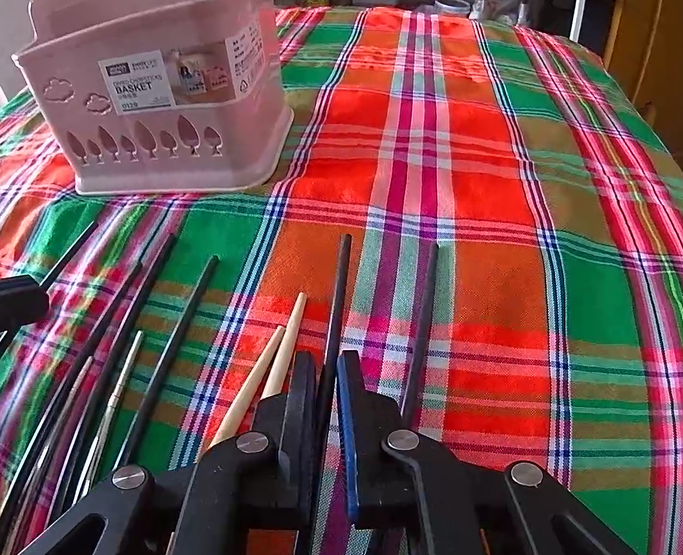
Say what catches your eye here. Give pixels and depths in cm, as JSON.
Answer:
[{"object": "plaid cloth", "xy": [518, 217], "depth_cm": 18.8}]

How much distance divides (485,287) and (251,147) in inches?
5.49

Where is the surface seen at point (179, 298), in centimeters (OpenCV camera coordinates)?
(-7.3, 1.0, 17.0)

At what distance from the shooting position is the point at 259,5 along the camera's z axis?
169 millimetres

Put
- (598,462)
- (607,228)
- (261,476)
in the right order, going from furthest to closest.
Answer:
(607,228) > (598,462) > (261,476)

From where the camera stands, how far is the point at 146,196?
0.217m

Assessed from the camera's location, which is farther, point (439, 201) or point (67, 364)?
point (439, 201)

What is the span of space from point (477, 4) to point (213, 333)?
1379mm

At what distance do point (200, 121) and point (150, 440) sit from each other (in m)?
0.152

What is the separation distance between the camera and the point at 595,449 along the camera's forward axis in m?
0.120

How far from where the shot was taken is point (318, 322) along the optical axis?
0.160 metres

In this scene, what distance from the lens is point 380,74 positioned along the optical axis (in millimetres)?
296

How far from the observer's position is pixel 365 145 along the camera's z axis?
23.1cm

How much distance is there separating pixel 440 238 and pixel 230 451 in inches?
5.61

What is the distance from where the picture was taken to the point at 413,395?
0.139 metres

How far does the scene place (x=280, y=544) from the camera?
109 millimetres

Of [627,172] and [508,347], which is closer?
[508,347]

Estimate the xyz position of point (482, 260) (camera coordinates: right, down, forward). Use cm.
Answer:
(6.4, -0.7, 17.3)
